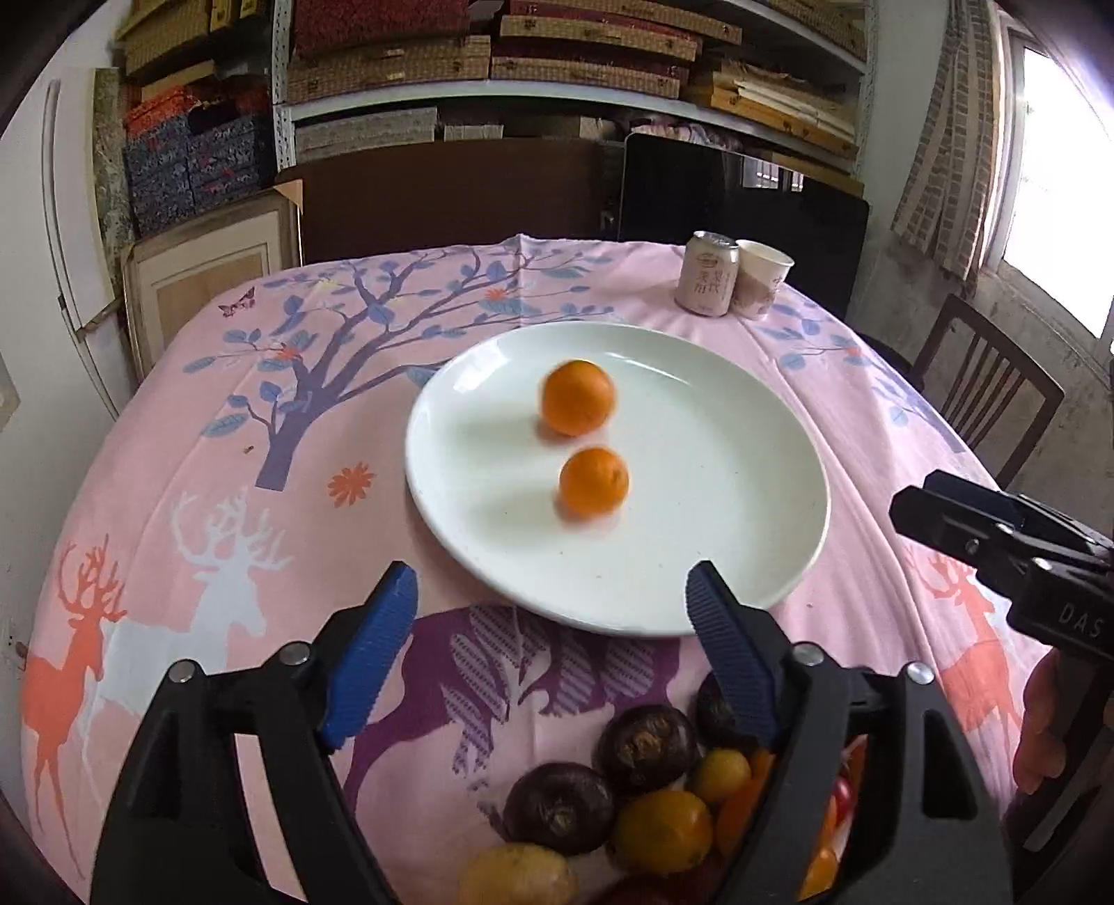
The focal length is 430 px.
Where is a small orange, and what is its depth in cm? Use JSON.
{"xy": [593, 485], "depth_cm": 21.4}
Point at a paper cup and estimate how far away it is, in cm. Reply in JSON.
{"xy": [764, 268], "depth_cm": 40.6}
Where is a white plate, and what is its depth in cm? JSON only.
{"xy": [729, 485], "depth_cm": 25.8}
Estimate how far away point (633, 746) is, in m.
0.136
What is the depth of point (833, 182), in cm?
100.8
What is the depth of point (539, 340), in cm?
32.0
